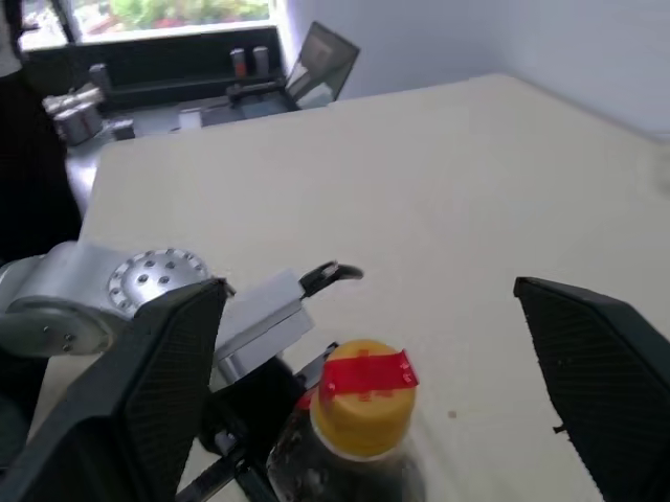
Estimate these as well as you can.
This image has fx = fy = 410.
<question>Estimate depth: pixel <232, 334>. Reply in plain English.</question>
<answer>The estimated depth of pixel <232, 334> from the camera is 15.6 cm.</answer>
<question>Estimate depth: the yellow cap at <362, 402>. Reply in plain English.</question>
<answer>The estimated depth of the yellow cap at <362, 402> from the camera is 11.3 cm.</answer>
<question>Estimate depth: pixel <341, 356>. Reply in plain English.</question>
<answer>The estimated depth of pixel <341, 356> from the camera is 12.6 cm.</answer>
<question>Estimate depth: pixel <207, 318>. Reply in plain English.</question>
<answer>The estimated depth of pixel <207, 318> from the camera is 9.1 cm.</answer>
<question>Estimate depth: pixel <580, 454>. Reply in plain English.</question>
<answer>The estimated depth of pixel <580, 454> from the camera is 7.9 cm.</answer>
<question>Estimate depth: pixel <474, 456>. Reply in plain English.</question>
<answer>The estimated depth of pixel <474, 456> from the camera is 26.3 cm.</answer>
